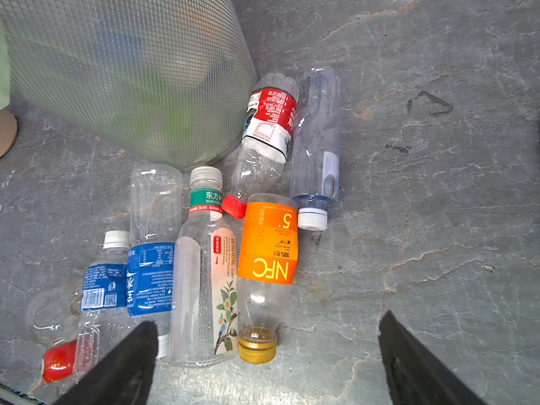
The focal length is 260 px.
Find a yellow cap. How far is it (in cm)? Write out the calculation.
Pixel: (257, 353)
Endpoints: (238, 349), (275, 353)
Size in the image = √((275 − 238)² + (353 − 349)²) = 37 px
Real size ≈ 3.7 cm
Depth = focal length × real size ÷ size in the image = 260 × 3.7 ÷ 37 = 26.0 cm
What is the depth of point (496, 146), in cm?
28.7
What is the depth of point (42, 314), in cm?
30.8
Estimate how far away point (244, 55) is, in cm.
31.9
